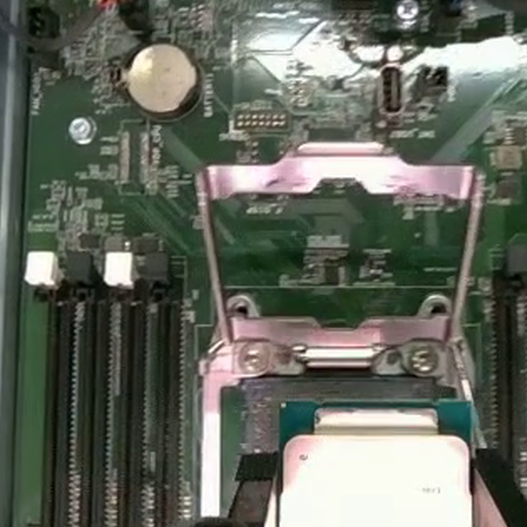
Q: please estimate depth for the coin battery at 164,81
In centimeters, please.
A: 18.8
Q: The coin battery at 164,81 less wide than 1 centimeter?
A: no
